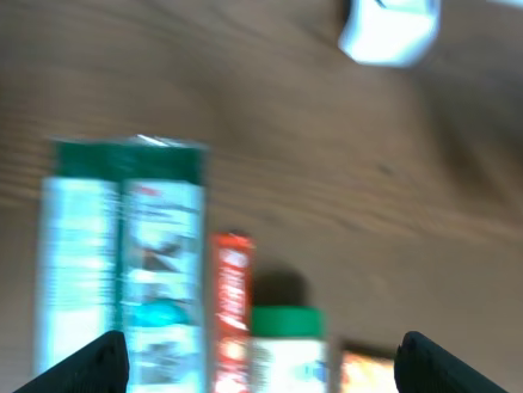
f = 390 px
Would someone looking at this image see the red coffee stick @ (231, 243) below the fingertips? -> No
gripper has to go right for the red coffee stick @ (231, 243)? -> No
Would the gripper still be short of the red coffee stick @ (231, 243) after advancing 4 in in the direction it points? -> Yes
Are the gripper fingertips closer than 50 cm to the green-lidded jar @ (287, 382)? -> Yes
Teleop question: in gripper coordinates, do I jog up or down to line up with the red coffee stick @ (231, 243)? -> Down
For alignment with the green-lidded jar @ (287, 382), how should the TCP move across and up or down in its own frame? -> 0.9 in right, then 7.0 in down
